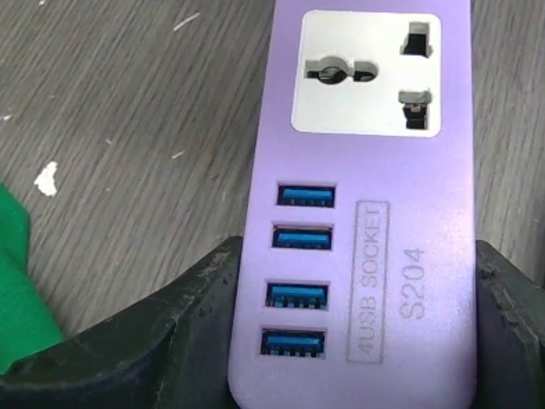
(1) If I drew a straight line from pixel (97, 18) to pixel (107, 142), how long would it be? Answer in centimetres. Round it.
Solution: About 5 centimetres, straight-line.
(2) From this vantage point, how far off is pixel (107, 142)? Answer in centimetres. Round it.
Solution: Pixel (107, 142) sits about 18 centimetres away.
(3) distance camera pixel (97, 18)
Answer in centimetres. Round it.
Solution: It's about 20 centimetres away.
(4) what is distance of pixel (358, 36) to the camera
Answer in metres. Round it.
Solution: Around 0.14 metres.
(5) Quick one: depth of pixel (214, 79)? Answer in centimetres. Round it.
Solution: I'd say 19 centimetres.
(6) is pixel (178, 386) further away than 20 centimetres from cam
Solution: no
